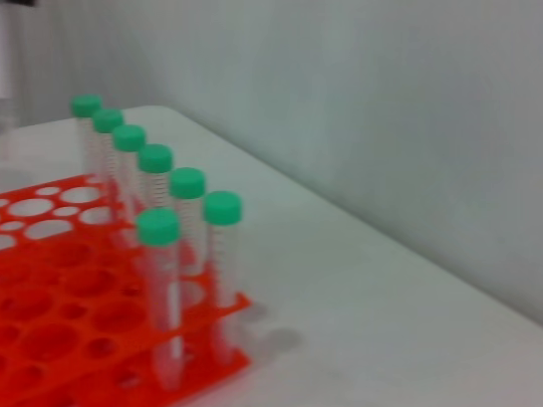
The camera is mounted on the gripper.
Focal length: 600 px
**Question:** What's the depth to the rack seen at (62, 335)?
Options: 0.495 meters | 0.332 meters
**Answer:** 0.332 meters

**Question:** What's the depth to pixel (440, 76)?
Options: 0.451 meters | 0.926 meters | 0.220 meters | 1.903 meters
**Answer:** 0.451 meters

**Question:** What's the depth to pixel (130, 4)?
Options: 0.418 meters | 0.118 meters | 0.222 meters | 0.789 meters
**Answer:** 0.789 meters

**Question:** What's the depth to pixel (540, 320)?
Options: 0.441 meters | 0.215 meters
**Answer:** 0.441 meters

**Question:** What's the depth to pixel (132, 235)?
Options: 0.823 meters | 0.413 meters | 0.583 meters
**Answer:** 0.413 meters

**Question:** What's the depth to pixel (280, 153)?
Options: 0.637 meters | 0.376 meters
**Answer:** 0.637 meters

